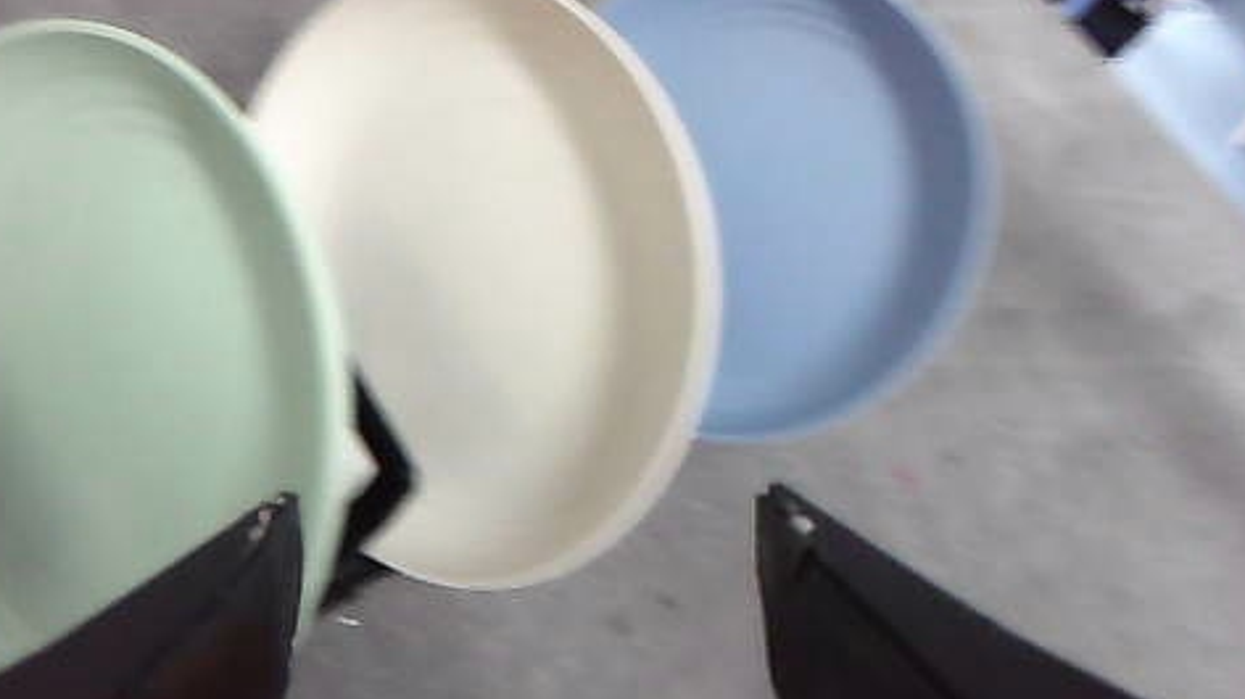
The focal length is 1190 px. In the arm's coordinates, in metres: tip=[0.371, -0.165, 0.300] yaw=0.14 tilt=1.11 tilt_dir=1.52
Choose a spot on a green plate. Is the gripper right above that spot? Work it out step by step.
Green plate: pixel (64, 312)
Going straight down, the gripper lands: below the image
Error right in the image ≈ -0.073 m
Error up in the image ≈ 0.158 m
Image right, in the arm's axes = (cos(yaw), sin(yaw)) = (cos(0.14), sin(0.14)) = (0.990, 0.140)
Image up, in the arm's axes = (-sin(yaw), cos(yaw)) = (-0.140, 0.990)
Move = error right · image right + error up · image up = -0.073 · (0.990, 0.140) + 0.158 · (-0.140, 0.990) = (-0.094, 0.146) m
Goal = tip + move = (0.371, -0.165) + (-0.094, 0.146) = (0.277, -0.019) m
Length of the move = √((-0.094)² + 0.146²) = 0.174 m
Lined up (within 0.02 m)? 0.174 ≥ 0.02, so no
